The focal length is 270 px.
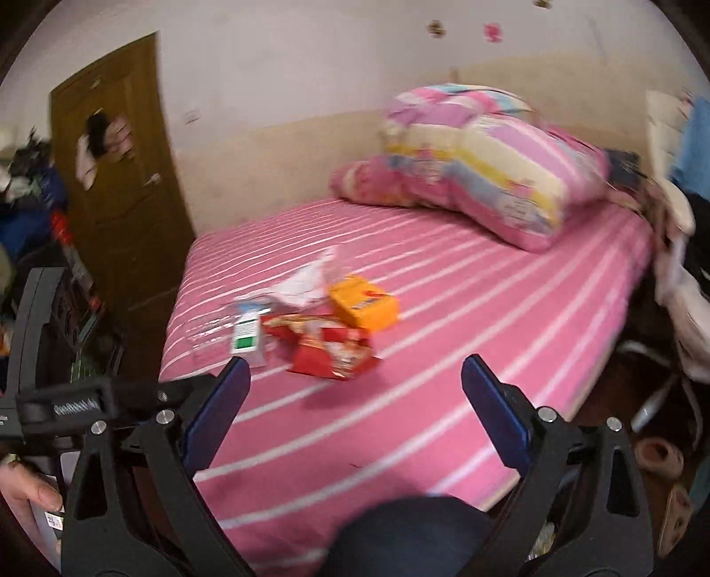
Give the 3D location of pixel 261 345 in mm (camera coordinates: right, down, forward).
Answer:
(-143, 89, 391)

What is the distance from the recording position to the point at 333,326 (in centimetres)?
38.8

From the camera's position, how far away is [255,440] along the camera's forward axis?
27.3 cm

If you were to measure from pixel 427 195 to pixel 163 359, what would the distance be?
843 millimetres

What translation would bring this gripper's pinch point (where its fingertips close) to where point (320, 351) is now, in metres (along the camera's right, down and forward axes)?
(-0.042, 0.038, 0.176)

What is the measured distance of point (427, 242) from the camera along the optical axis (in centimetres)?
70.1

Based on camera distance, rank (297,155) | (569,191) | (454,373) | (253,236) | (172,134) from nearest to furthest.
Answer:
(454,373), (569,191), (253,236), (172,134), (297,155)

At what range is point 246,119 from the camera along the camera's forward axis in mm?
1424

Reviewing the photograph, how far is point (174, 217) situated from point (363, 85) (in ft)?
5.365

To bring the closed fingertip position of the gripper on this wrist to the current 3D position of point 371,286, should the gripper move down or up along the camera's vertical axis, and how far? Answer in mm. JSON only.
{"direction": "up", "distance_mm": 35}

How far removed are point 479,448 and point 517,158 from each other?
0.597 m

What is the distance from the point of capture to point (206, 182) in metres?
1.473

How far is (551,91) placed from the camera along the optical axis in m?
1.015

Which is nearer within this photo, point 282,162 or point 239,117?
point 239,117

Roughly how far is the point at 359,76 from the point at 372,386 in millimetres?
2130

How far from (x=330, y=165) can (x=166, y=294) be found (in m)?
1.469

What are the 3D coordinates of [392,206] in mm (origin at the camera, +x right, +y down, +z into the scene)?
(145, -316, 1053)

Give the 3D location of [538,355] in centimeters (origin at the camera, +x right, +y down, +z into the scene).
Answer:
(26.5, 10.1, 32.5)

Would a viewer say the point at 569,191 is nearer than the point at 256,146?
Yes

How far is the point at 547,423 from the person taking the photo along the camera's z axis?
6.4 cm

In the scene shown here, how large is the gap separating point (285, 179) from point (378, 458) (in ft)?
5.869

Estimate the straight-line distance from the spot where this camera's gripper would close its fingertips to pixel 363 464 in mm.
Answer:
194

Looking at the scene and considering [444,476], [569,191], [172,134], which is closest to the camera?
[444,476]

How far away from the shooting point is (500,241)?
0.639 meters

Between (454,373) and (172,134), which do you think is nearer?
(454,373)

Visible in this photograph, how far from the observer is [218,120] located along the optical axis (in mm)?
1344

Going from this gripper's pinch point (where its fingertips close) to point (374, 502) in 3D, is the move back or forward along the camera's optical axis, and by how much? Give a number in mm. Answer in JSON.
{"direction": "forward", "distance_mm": 89}
